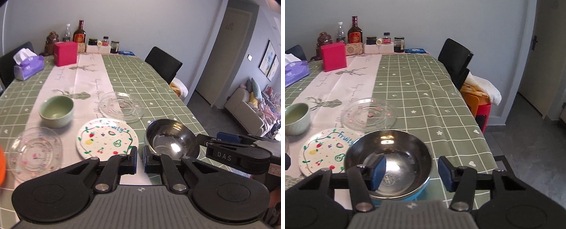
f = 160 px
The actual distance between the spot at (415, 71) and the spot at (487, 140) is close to 43.7 in.
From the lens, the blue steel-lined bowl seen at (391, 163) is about 10.1 in away.
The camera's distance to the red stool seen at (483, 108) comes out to 40.5 in.
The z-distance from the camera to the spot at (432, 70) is 29.9 in.
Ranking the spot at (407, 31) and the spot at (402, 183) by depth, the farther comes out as the spot at (407, 31).
